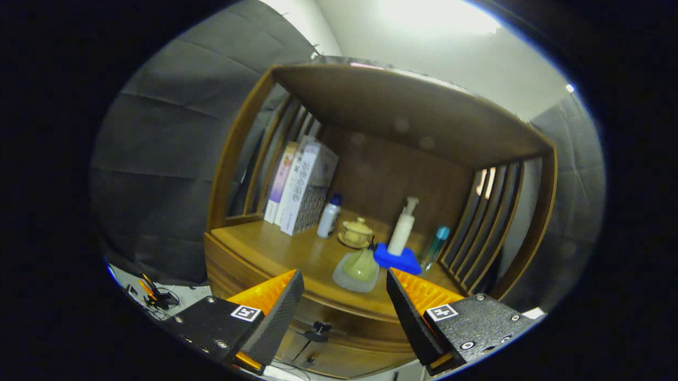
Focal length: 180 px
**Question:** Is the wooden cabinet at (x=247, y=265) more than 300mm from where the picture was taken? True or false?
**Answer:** false

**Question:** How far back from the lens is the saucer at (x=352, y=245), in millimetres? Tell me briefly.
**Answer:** Somewhere near 412mm.

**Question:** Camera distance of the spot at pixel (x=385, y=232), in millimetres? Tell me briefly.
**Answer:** Estimated at 508mm.

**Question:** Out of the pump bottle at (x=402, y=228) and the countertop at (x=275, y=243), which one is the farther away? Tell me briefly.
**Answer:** That's the pump bottle.

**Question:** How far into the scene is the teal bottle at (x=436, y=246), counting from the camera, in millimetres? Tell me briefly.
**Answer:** It's roughly 393mm from the lens.

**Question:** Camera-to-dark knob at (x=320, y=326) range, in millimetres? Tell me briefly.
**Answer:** The depth is 182mm.

